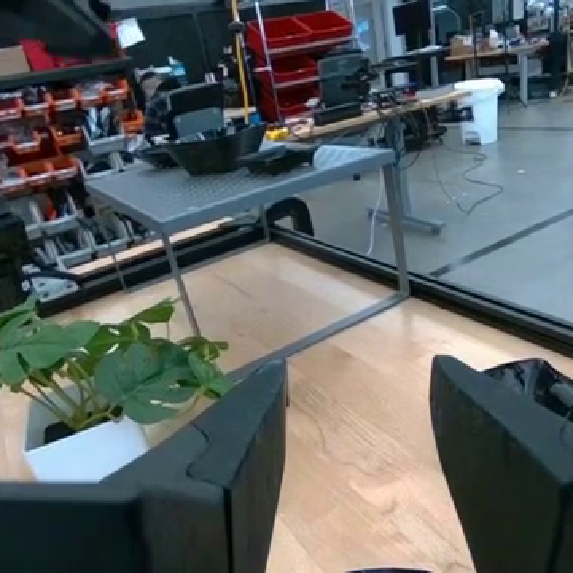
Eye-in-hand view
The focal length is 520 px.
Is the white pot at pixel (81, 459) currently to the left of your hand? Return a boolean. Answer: true
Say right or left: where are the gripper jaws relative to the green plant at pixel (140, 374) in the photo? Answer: right
